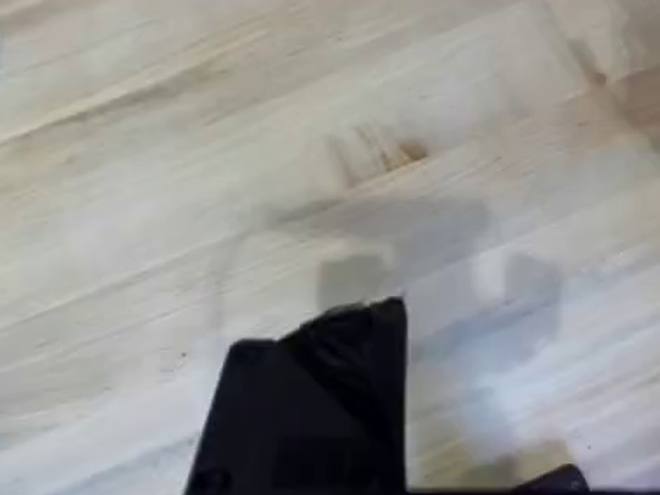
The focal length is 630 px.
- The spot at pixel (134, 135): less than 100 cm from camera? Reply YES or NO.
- YES.
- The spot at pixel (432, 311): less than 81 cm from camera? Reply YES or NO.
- YES.
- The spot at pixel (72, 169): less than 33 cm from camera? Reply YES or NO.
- NO.
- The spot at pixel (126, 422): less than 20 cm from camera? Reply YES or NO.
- NO.
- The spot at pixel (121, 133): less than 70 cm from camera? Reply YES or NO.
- YES.
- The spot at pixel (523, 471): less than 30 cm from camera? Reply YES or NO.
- NO.
